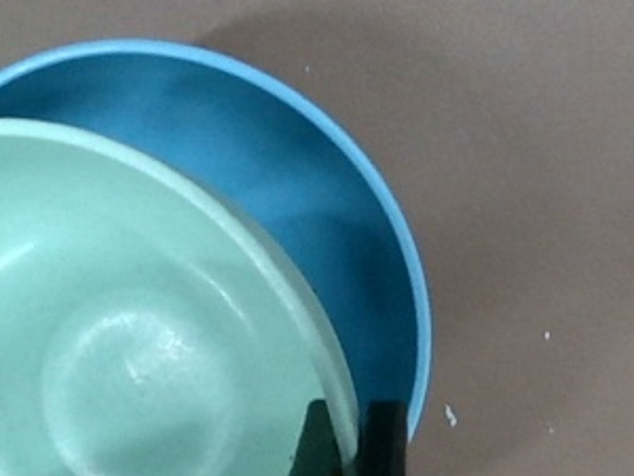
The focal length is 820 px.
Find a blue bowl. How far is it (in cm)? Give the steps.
Pixel: (191, 106)
Endpoints: (39, 55), (429, 316)
Span in pixels = √((429 − 39)² + (316 − 55)²) = 469 px
Physical span ≈ 10.9 cm
Depth = focal length × physical span / span in pixels = 820 × 10.9 / 469 = 19.1 cm
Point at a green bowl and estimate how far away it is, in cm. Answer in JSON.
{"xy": [9, 335], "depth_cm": 18.7}
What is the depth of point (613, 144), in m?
0.225
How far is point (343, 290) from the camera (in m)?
0.214
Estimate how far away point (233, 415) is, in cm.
18.8
